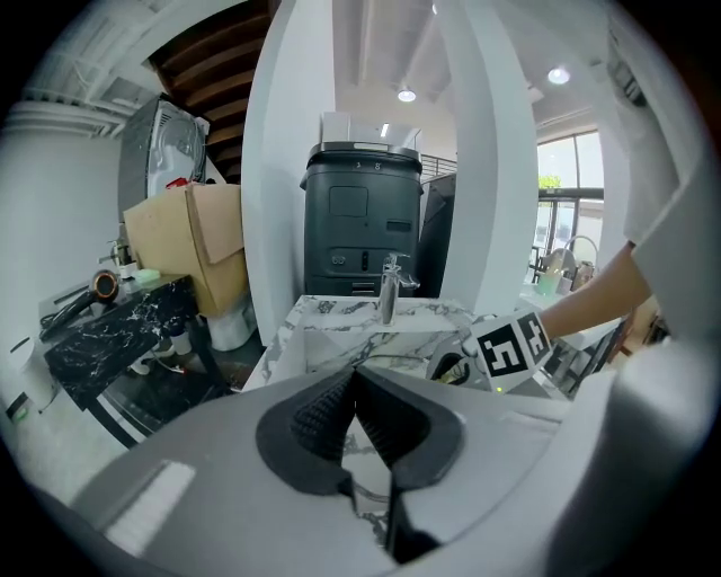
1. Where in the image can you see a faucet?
(389, 292)
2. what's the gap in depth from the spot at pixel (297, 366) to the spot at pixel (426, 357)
roughly 9 centimetres
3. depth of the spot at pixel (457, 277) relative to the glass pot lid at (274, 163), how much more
I can't see the glass pot lid here.
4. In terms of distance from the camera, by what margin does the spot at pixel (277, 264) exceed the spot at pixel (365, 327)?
roughly 38 centimetres
